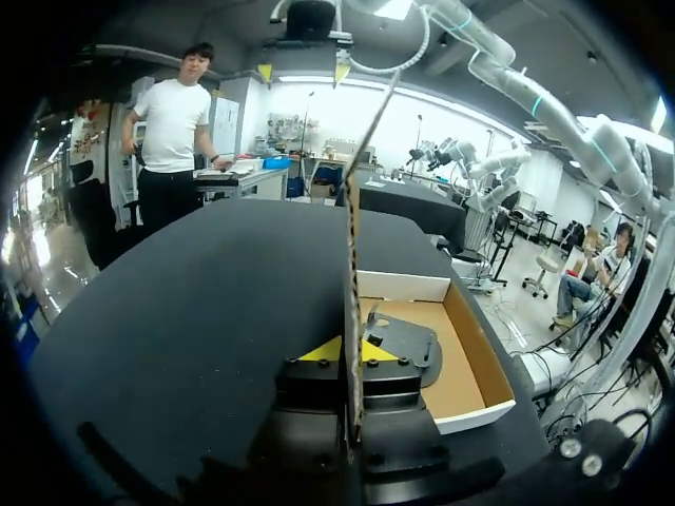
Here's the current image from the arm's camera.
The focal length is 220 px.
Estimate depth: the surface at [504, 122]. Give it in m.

3.15 m

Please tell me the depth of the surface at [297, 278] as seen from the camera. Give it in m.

0.33 m

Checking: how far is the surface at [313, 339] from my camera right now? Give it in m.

0.23 m

